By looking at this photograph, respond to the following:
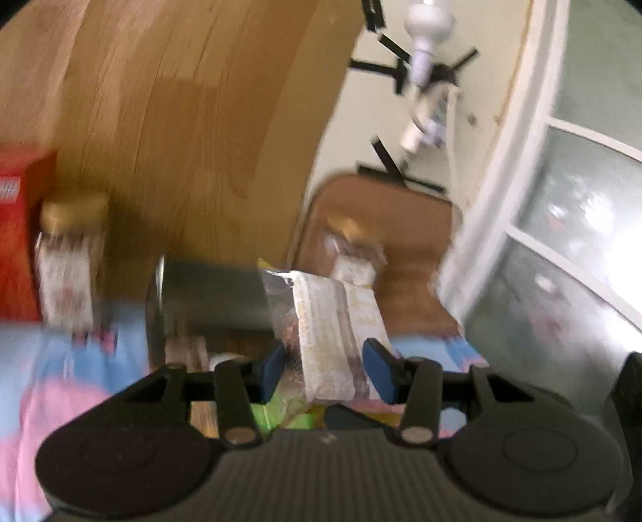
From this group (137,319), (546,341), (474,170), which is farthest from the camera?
(474,170)

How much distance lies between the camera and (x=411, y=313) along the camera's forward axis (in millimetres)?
585

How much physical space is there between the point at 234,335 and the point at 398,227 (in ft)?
1.245

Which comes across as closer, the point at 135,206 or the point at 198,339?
the point at 198,339

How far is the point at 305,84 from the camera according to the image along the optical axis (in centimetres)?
36.0

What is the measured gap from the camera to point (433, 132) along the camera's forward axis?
1.336 feet

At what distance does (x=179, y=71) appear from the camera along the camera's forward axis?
0.281m

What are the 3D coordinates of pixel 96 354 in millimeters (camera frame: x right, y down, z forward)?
(-257, 87, 250)

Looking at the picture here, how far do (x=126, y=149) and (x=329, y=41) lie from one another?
0.320m

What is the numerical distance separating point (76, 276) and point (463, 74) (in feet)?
2.299

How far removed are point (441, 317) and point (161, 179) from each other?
1.927ft

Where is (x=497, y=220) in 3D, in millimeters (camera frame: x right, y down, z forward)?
(376, -123, 581)

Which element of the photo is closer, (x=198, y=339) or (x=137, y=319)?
(x=198, y=339)

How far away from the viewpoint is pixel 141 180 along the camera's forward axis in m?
0.337

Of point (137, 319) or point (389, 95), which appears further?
point (389, 95)

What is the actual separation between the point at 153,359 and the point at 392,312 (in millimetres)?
427

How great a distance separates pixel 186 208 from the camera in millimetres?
389

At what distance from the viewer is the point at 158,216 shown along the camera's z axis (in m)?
0.373

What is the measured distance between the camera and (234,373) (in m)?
0.090

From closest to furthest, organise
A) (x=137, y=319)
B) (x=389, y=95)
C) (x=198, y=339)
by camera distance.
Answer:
(x=198, y=339), (x=137, y=319), (x=389, y=95)

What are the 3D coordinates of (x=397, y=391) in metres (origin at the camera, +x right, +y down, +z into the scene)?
(0.024, 0.040, 0.096)

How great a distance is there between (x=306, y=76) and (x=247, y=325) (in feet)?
1.117

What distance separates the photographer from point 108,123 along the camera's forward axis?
27.3cm
